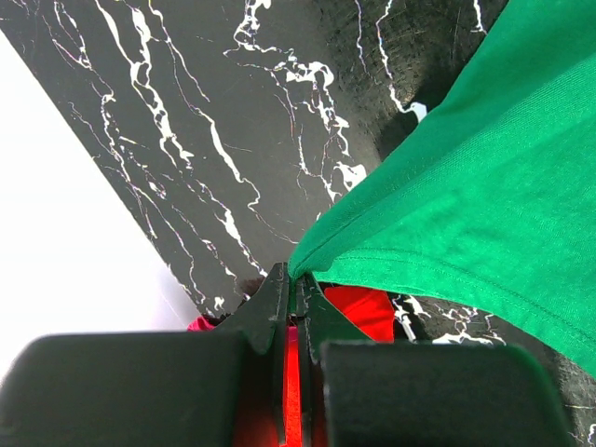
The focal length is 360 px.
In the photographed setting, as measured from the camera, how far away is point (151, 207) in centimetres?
34.5

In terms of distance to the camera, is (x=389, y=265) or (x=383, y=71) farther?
(x=389, y=265)

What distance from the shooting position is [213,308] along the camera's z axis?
0.38 metres

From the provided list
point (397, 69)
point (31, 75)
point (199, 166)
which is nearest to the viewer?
point (397, 69)

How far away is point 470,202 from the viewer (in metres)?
0.22

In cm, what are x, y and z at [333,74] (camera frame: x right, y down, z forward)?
(2.1, -9.1, 21.7)

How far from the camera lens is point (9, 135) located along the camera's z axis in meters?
0.35

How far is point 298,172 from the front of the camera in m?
0.26

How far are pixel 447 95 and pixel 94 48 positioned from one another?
0.27 metres

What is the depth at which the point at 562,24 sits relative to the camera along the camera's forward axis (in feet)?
0.54

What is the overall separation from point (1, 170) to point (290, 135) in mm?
286

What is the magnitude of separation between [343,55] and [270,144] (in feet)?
0.26

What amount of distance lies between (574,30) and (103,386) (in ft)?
0.72

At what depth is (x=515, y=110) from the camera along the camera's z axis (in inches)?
7.13

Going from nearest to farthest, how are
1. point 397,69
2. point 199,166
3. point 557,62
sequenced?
point 557,62
point 397,69
point 199,166

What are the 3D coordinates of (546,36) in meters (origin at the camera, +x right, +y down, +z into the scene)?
(0.117, -0.090, 0.170)

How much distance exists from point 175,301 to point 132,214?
0.369 ft

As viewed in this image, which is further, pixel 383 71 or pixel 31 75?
pixel 31 75

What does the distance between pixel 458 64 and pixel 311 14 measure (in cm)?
8.6

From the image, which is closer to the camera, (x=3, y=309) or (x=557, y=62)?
(x=557, y=62)

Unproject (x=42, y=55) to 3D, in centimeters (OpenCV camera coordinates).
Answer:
(-22.0, -14.7, 30.8)

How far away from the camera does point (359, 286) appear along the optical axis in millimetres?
266

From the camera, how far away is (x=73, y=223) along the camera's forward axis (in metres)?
0.37
